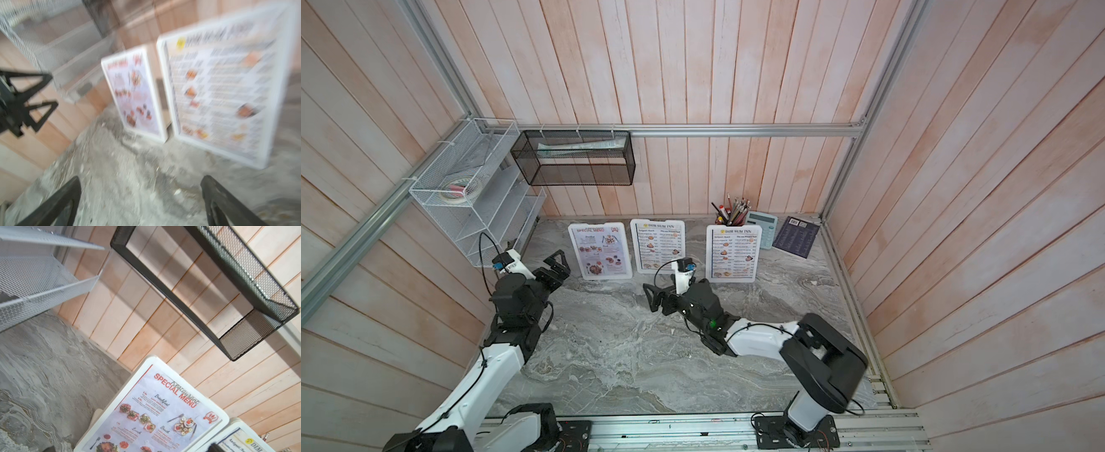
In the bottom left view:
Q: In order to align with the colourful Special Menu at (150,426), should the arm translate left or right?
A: right
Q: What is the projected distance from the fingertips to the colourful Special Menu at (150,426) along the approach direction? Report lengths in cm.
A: about 12.4 centimeters
